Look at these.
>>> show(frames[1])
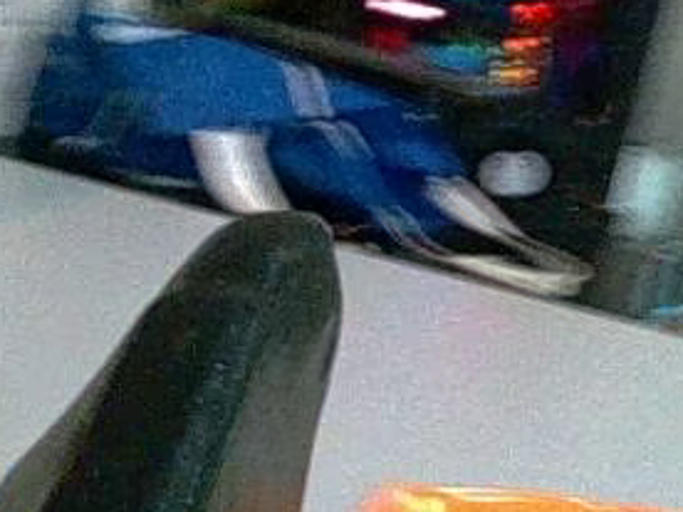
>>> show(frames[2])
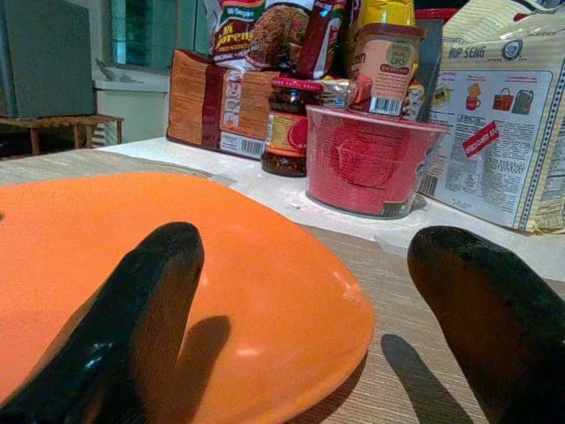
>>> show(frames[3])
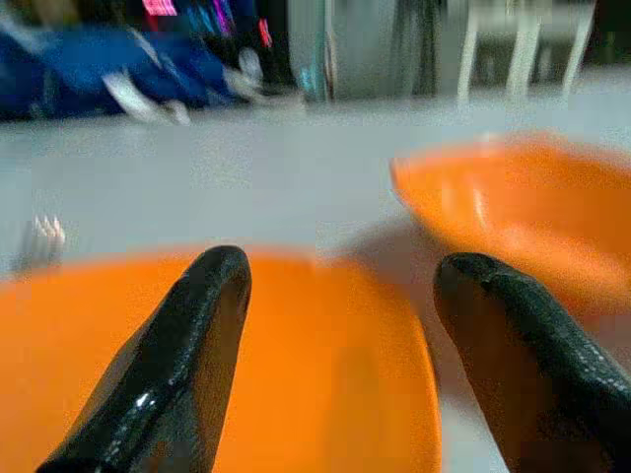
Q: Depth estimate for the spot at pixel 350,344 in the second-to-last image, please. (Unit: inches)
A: ~4.7 inches
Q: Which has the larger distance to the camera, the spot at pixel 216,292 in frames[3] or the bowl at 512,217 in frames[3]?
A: the bowl at 512,217 in frames[3]
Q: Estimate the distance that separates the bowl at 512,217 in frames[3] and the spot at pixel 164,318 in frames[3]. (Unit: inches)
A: ~10.7 inches
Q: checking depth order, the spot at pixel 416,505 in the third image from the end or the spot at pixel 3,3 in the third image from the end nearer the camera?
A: the spot at pixel 416,505 in the third image from the end
